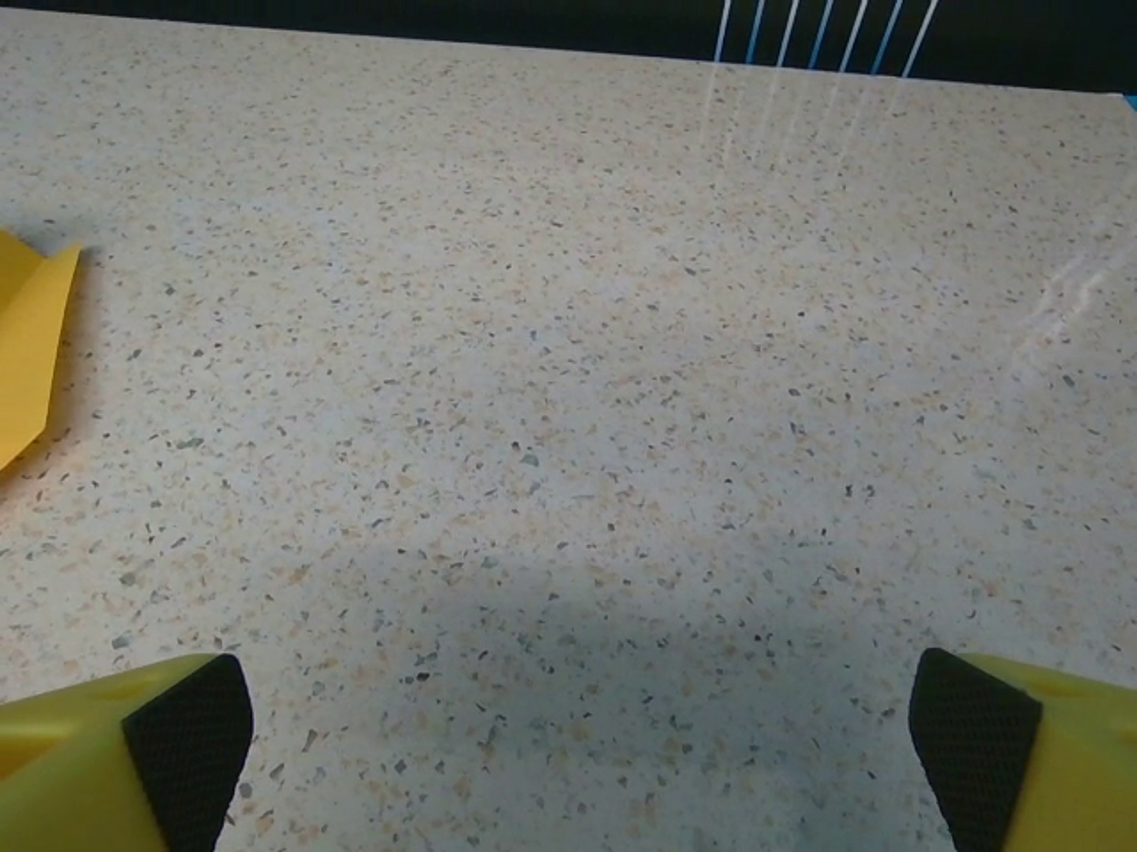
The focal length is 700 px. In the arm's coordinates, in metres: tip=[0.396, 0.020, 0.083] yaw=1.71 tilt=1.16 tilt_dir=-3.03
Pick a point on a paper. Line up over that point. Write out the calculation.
Paper: pixel (32, 283)
Where the gripper would land: (561, 813)
Gap right in the picture ≈ -0.187 m
Gap up in the picture ≈ 0.164 m
Picture right, in the arm's axes = (cos(yaw), sin(yaw)) = (cos(1.71), sin(1.71)) = (-0.139, 0.990)
Picture up, in the arm's axes = (-sin(yaw), cos(yaw)) = (-0.990, -0.139)
Move = gap right × picture right + gap up × picture up = -0.187 × (-0.139, 0.990) + 0.164 × (-0.990, -0.139) = (-0.136, -0.208) m
Goal = tip + move = (0.396, 0.020) + (-0.136, -0.208) = (0.260, -0.188) m
Length of the move = √((-0.136)² + (-0.208)²) = 0.249 m
Lined up already (within 0.02 m)? 0.249 ≥ 0.02, so no
